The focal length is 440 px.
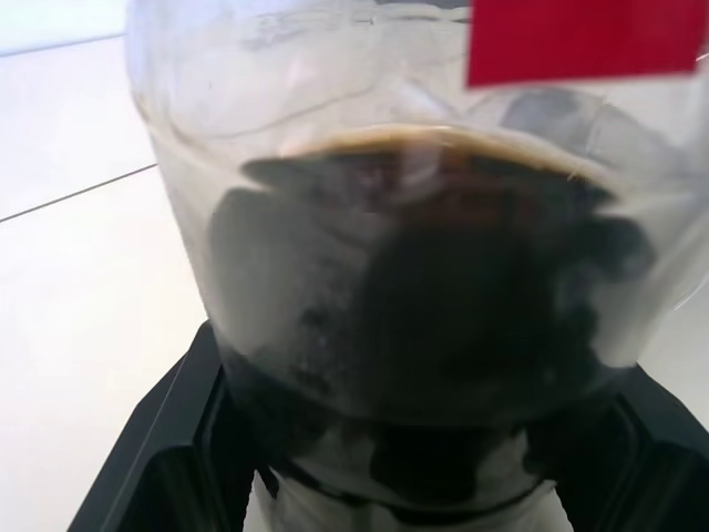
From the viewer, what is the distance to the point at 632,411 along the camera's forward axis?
69mm

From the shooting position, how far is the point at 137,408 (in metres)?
0.064

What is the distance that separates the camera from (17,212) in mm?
200

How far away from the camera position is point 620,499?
2.64 inches

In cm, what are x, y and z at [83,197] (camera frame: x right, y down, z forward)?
(-12.8, -3.3, 20.6)

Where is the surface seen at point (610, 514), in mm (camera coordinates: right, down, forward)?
(41, 39, 68)

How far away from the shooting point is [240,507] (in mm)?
68

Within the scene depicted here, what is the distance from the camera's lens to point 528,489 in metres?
0.073

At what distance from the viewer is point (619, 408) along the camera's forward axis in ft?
0.229

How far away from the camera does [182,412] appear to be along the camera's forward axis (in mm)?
62

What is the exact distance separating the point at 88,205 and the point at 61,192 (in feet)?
0.075

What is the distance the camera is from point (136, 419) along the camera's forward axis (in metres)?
0.062

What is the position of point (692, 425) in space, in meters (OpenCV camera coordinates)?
(0.052, 0.024, 0.066)
